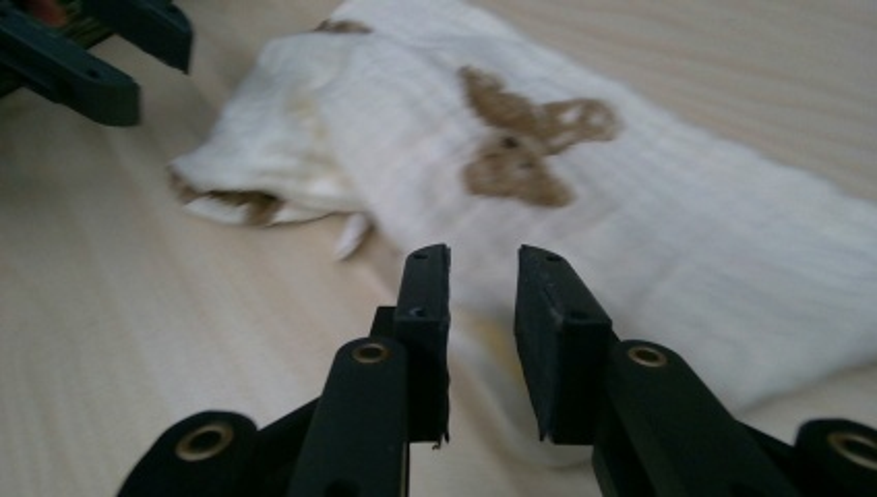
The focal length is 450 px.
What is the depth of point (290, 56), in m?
0.221
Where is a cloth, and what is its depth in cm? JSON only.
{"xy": [410, 119], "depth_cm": 18.4}
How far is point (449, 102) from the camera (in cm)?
18.7
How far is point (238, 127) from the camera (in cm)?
20.5
